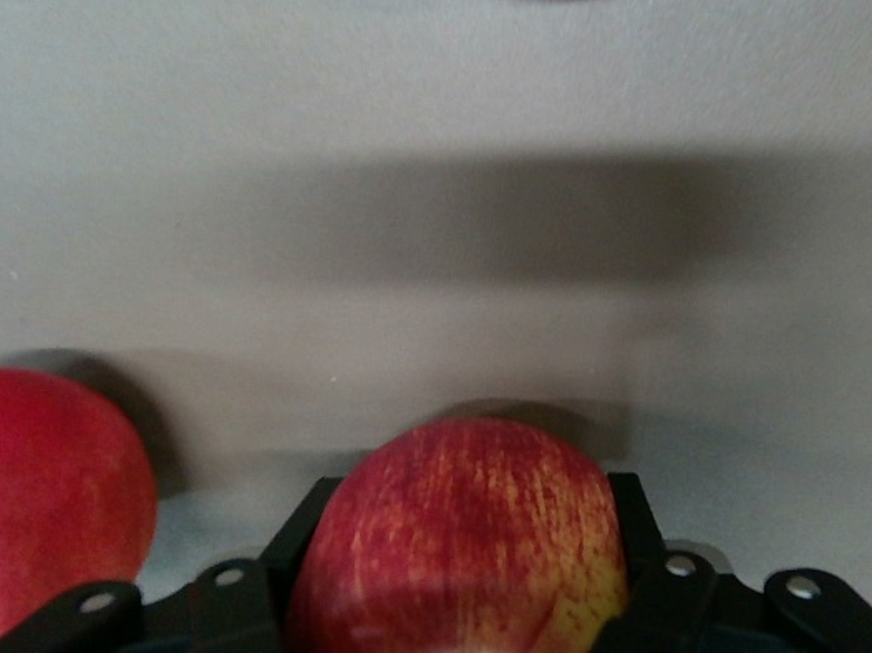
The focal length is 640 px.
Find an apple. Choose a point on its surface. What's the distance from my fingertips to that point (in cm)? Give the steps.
Where the fingertips would meet: at (478, 505), depth: about 16.4 cm
Apple: at (468, 537), depth: about 10.7 cm
Forward = object depth - fingertip depth = 10.7 - 16.4 = -5.7 cm
Right of the fingertips: about 0.2 cm
Down from the fingertips: about -1.6 cm
Total distance = sqrt(forward^2 + right^2 + down^2) = sqrt((-5.7)^2 + 0.2^2 + (-1.6)^2) = 5.9 cm
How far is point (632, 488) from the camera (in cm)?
14.7
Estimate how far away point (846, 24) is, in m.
0.121
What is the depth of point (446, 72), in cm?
13.3
